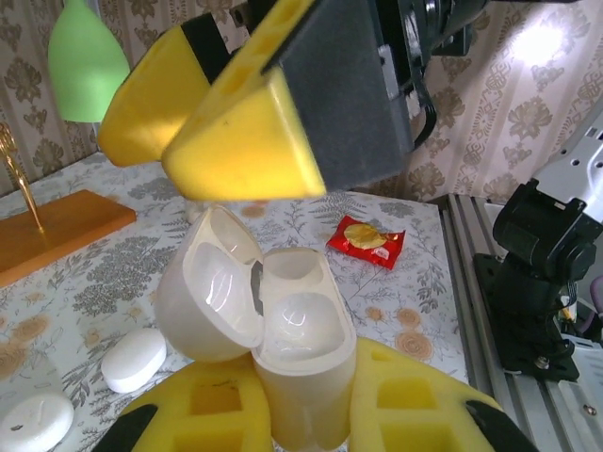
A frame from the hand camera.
- What's the range from the camera to the surface at (332,231)? I need it in millimetres. Leave out the unit.
= 566
- From where this photo was taken, how far away is the charging case at (284,330)? I need it in millimetres. Leave out the unit.
= 71
- Order the red packet at (366,241) and the surface at (443,113) by distance to the camera: which is closest?
= red packet at (366,241)
- Determine whether the surface at (20,96) is positioned at a distance of less than 300 millimeters from the camera.
= No.
- Say the depth of the surface at (569,366). I need it in millimetres. Leave out the unit.
= 361
- Give me the range from the camera to the surface at (460,153). I need it in millimetres. Leave out the unit.
= 665
